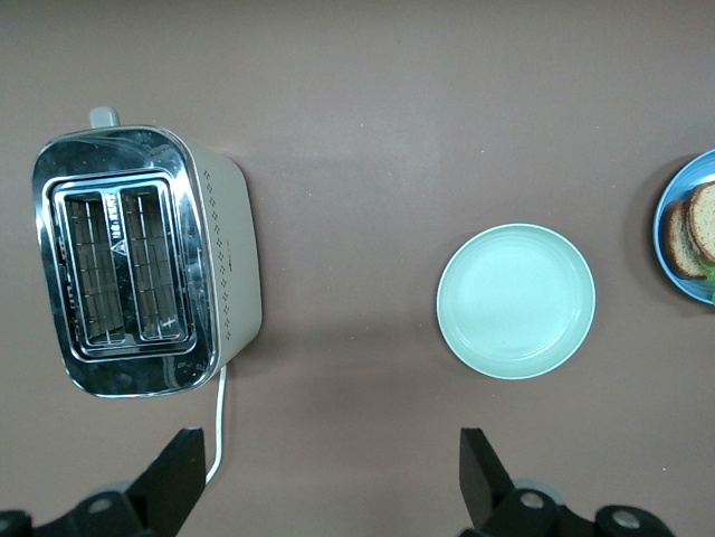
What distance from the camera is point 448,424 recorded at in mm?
586

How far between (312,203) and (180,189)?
203mm

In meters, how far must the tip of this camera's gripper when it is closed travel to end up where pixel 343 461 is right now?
0.47

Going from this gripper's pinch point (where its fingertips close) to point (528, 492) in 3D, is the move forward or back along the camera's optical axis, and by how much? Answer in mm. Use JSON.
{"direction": "back", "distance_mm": 58}

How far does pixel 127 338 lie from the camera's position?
398mm

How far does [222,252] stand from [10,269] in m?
0.37

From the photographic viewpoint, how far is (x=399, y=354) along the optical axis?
0.58 metres

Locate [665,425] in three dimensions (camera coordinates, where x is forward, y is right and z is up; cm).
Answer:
(57.7, 40.9, -20.5)

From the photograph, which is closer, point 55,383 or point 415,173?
point 415,173

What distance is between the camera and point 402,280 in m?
0.57

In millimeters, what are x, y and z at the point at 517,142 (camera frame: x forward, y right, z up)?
(543, 197, 165)

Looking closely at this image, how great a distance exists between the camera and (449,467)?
592 mm

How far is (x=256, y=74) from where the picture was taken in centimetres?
54.4

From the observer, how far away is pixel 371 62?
0.54 m

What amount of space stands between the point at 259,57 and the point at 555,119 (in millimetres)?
380

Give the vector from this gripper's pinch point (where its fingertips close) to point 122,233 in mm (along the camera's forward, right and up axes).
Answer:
(223, -205, 98)

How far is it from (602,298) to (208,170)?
0.50 metres

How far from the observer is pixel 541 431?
583 mm

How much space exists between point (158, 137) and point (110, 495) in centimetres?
34.0

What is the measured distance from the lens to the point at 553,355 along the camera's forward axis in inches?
21.99

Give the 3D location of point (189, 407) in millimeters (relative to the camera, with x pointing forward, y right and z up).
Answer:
(592, -236, -184)

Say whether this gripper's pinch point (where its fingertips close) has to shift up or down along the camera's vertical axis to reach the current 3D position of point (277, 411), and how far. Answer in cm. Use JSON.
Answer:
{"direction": "down", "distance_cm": 12.6}

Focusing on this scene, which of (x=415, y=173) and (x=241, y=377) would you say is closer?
(x=415, y=173)

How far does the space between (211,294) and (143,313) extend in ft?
0.23

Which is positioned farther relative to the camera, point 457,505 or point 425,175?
point 457,505
